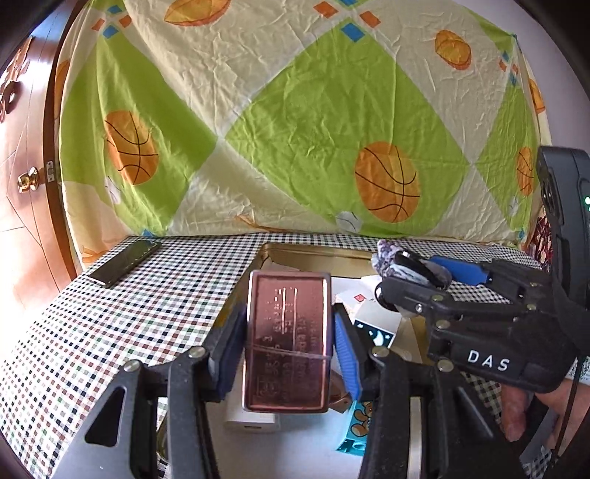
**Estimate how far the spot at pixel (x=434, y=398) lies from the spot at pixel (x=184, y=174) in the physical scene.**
Estimated: 45.2 cm.

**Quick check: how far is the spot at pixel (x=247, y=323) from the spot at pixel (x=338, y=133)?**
36.1 cm

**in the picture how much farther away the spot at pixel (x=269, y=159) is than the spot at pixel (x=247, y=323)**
The spot at pixel (x=269, y=159) is 27.3 cm farther back.

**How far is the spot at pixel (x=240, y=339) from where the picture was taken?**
Around 9.4 cm.

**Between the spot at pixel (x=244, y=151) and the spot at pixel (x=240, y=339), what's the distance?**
~35.7 cm

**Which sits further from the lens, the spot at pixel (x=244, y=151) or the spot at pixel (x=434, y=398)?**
It would be the spot at pixel (x=244, y=151).

